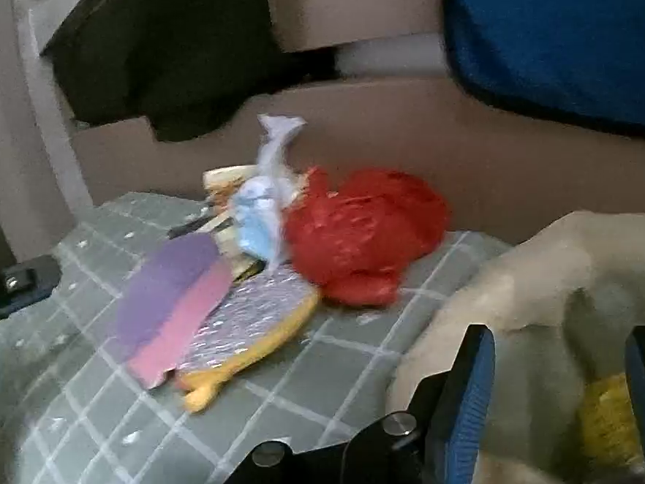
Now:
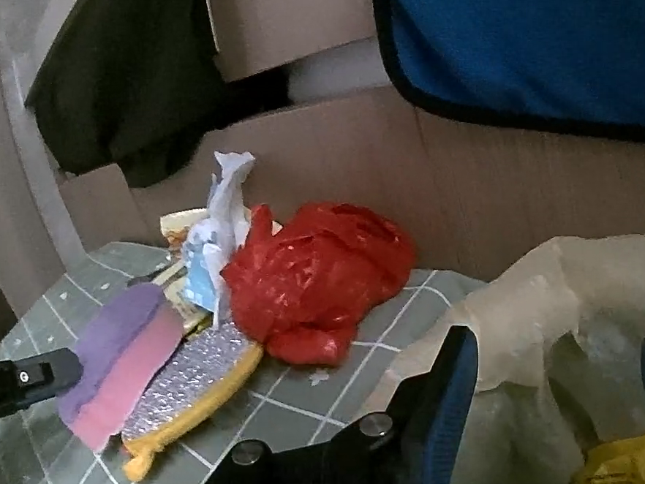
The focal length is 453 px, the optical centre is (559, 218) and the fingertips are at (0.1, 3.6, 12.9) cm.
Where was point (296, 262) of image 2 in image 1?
[359, 218]
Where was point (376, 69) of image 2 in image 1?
[430, 57]
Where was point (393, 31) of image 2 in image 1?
[454, 30]
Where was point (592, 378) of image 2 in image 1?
[597, 324]
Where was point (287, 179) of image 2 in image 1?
[333, 144]
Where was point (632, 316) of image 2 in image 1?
[631, 277]
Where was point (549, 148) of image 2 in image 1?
[576, 137]
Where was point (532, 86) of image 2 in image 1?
[570, 89]
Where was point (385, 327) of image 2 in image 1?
[424, 278]
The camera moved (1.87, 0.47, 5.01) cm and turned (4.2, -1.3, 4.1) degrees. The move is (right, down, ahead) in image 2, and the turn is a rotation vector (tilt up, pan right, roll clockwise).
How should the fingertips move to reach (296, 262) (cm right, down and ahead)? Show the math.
Same point in image 1: (359, 218)
Lens distortion: too large to triangulate
Depth by eye ≈ 20.0 cm
Right of the camera ≈ -13.3 cm
Down from the camera ≈ 2.2 cm
Offset = (right, down, depth) - fingertips = (-13.3, 2.2, 20.0) - (0.1, 3.6, 12.9) = (-13.4, -1.4, 7.1) cm
Would the fingertips close on that exact spot? no
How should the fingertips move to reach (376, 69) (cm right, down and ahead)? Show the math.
Same point in image 1: (430, 57)
Lens distortion: too large to triangulate
Depth by eye ≈ 21.8 cm
Right of the camera ≈ -9.7 cm
Down from the camera ≈ -7.9 cm
Offset = (right, down, depth) - fingertips = (-9.7, -7.9, 21.8) - (0.1, 3.6, 12.9) = (-9.8, -11.5, 8.9) cm
Would the fingertips close on that exact spot? no
